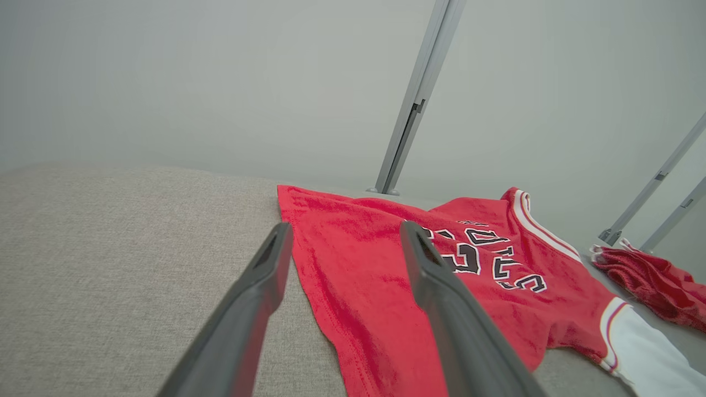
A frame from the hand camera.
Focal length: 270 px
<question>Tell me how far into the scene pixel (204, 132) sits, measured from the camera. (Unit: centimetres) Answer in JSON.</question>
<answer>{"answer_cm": 61.4}</answer>
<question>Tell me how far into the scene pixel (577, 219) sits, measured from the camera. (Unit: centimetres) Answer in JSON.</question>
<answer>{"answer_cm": 101.9}</answer>
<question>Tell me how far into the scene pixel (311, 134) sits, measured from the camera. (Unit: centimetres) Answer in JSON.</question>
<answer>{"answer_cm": 66.4}</answer>
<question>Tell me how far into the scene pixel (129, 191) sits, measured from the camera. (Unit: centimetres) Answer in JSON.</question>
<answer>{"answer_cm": 31.0}</answer>
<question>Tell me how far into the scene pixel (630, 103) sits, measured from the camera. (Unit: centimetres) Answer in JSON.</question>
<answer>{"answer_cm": 77.6}</answer>
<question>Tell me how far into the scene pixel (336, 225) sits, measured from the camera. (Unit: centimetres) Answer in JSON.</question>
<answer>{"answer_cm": 31.4}</answer>
